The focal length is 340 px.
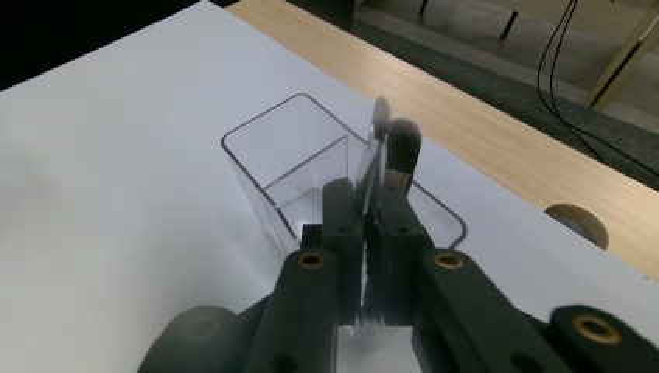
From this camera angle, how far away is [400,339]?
0.712 feet

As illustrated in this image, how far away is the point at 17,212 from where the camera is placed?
29.5cm

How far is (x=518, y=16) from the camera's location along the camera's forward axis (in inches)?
63.63

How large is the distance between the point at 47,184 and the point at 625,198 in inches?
20.46

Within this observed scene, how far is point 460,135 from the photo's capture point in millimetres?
344

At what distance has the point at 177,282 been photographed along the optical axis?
9.79 inches

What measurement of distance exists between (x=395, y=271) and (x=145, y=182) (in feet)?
0.958

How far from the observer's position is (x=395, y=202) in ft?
0.302

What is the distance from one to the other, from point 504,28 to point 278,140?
68.48 inches

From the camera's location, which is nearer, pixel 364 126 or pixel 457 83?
pixel 364 126

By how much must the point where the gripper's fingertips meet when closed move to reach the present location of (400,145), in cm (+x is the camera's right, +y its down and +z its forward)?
(2.4, -2.5, 4.5)

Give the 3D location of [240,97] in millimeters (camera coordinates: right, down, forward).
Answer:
(-96, -96, 365)

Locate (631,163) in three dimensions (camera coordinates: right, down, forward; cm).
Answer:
(100.1, -7.2, 110.7)

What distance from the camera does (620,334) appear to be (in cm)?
5.3

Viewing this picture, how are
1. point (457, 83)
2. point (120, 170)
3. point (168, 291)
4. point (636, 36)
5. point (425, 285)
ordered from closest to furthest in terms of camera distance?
point (425, 285)
point (168, 291)
point (120, 170)
point (636, 36)
point (457, 83)

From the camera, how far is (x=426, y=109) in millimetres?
368

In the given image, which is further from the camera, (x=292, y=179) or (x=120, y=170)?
(x=120, y=170)

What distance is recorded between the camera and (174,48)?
42.7cm

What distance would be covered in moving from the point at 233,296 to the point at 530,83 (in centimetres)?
150.6

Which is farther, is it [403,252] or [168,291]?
[168,291]

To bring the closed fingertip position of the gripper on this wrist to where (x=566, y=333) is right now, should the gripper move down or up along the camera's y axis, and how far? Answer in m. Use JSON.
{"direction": "down", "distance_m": 0.017}

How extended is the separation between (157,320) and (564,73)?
5.439 feet

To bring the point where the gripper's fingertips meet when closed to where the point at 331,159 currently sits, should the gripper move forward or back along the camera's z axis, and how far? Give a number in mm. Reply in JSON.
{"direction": "forward", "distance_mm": 85}

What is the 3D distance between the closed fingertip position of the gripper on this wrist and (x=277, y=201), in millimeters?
87

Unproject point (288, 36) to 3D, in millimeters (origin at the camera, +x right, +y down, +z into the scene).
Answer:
(-56, -207, 466)

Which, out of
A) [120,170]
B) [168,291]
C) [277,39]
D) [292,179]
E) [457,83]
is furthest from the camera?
[457,83]

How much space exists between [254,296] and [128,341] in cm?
8.8
